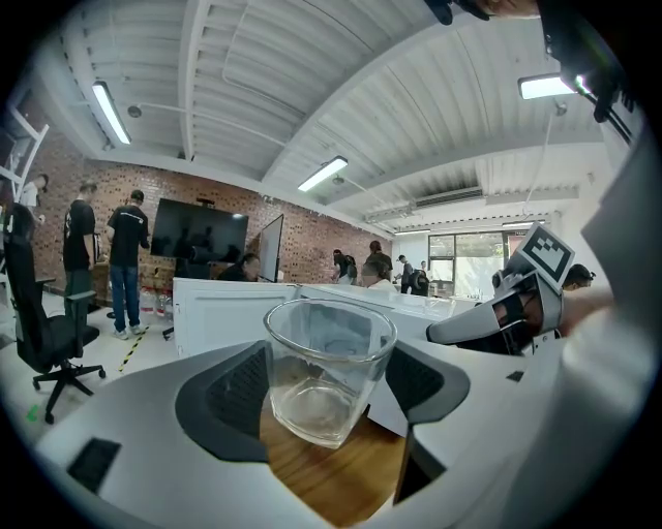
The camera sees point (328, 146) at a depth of 2.2 metres.
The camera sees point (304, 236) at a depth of 3.7 metres.
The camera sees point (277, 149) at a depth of 2.2 metres.
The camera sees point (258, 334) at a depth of 0.4 metres.
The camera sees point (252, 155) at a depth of 2.4 metres.
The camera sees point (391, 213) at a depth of 4.4 metres.
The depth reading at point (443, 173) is 2.4 metres.
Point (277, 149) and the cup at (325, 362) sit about 3.1 metres from each other.
